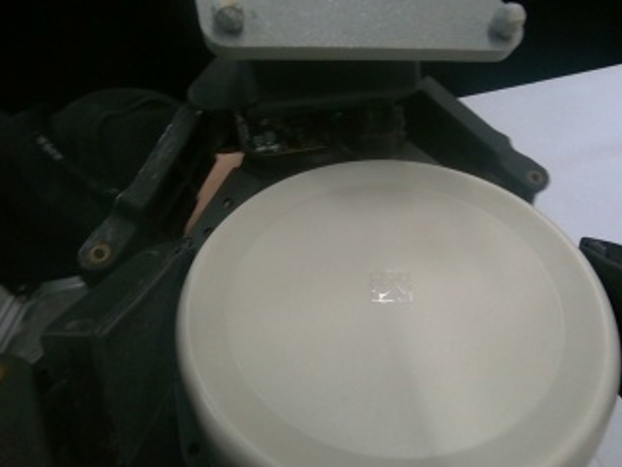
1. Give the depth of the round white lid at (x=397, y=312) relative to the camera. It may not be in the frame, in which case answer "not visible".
The camera is separated from the round white lid at (x=397, y=312) by 2.9 inches.
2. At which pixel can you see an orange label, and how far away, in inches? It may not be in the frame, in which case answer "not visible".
not visible
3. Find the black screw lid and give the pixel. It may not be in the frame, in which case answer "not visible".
not visible
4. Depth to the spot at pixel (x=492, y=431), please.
The z-distance from the camera to the spot at pixel (x=492, y=431) is 2.3 inches.
